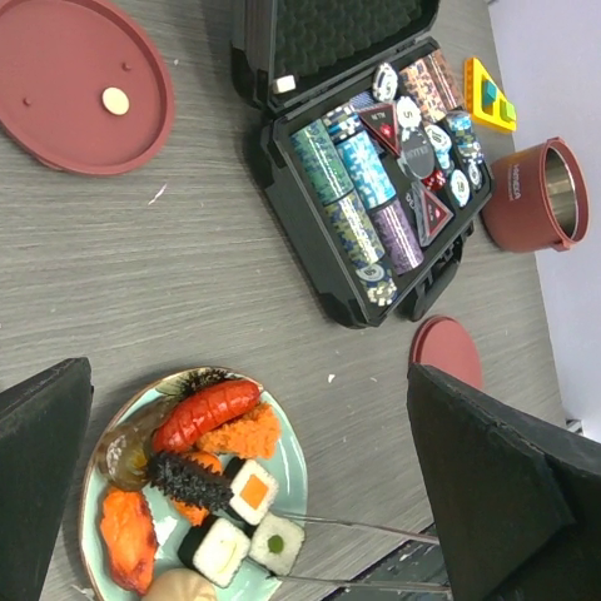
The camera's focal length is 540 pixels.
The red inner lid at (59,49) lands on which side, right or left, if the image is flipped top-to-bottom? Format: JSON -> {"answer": "left"}
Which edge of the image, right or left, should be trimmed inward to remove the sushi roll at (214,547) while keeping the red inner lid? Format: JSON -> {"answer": "right"}
